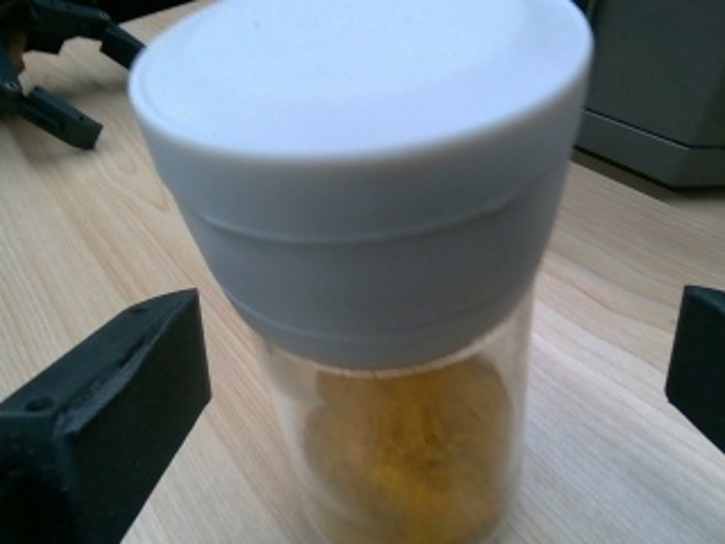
1. Roughly how much farther back than the point at column 676, row 350 is the point at column 721, row 255? Reply in plain English.
The point at column 721, row 255 sits 85 millimetres further back.
2. From the camera's point of view, is the point at column 268, row 422 or the point at column 112, row 304 farther away? Reply in plain English.
The point at column 112, row 304, by depth.
3. For this image, determine the depth of the point at column 451, row 515. Reply in plain English.
Roughly 105 millimetres.
4. I'd like to know the distance between the point at column 112, row 304 and the point at column 259, row 481. Reply in plain English.
I'd say 102 millimetres.
5. How far is the point at column 721, row 255 to the point at column 268, row 422? Reply in plain English.
Around 167 millimetres.
6. Tell me the distance from the viewpoint to the point at column 608, row 413. Reply in plain English.
136 millimetres from the camera.
7. What's the camera depth reading for the point at column 259, row 481? Reply in plain English.
The depth is 137 millimetres.
